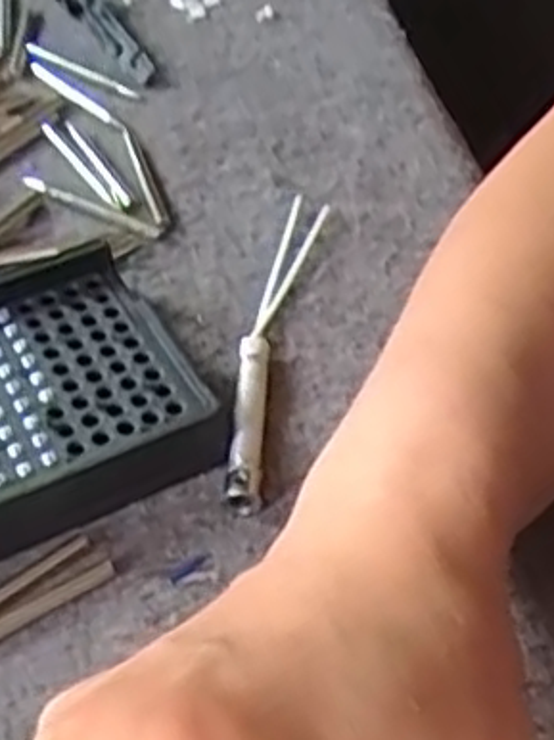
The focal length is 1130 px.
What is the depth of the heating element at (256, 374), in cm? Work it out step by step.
Edges: (300, 196), (227, 505)
Actual size ≈ 10.5 cm
Size in pixels = √((300 − 227)² + (505 − 196)²) = 318 px
Depth = focal length × actual size ÷ size in pixels = 1130 × 10.5 ÷ 318 = 37.3 cm
